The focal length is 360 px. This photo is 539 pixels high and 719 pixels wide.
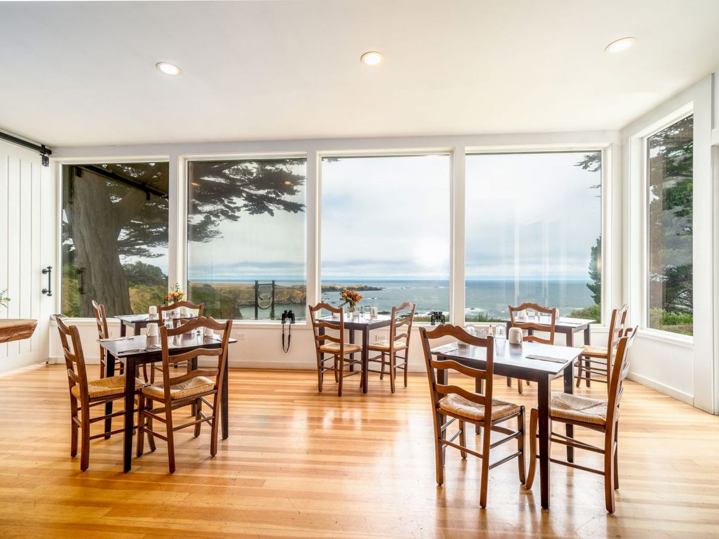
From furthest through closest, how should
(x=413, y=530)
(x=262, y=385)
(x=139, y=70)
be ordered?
(x=262, y=385), (x=139, y=70), (x=413, y=530)

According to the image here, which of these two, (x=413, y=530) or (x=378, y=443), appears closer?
(x=413, y=530)

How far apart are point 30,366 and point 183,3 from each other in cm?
581

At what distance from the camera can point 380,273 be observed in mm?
5785

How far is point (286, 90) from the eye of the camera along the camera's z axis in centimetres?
406

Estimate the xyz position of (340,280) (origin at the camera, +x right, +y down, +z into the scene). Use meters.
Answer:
(-0.31, 0.18, 5.80)

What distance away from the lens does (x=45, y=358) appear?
5820mm

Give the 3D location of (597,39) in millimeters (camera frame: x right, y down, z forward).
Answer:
(2051, -1984, 3113)

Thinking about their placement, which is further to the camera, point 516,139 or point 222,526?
point 516,139

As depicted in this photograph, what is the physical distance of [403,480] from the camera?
2.46m

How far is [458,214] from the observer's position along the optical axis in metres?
5.41

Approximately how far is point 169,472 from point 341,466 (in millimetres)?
1224

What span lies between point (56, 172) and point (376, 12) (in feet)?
20.2

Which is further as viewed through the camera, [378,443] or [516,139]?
[516,139]

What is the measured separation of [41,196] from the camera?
5.79 metres

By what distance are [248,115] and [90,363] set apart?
4.60 m

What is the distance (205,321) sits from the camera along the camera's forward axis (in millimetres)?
2686

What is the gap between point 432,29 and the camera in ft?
9.77

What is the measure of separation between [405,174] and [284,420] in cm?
399

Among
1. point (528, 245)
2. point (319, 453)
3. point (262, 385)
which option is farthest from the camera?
point (528, 245)

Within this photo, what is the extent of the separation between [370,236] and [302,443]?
3.49 meters

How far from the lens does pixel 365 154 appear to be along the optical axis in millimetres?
5719

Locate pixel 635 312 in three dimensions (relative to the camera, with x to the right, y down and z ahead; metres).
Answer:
(3.79, 0.59, 4.96)
